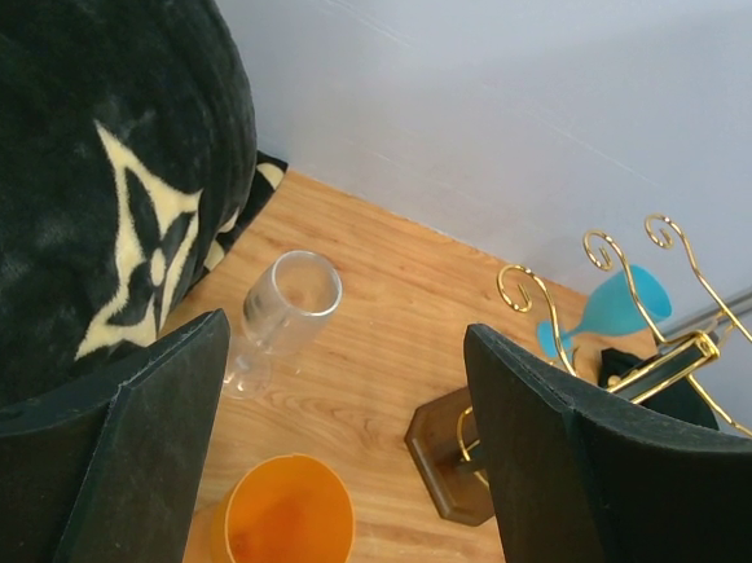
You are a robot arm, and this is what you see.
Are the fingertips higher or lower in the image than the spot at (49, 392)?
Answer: higher
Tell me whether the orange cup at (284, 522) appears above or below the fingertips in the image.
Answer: below
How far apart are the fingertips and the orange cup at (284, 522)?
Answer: 28.9 cm
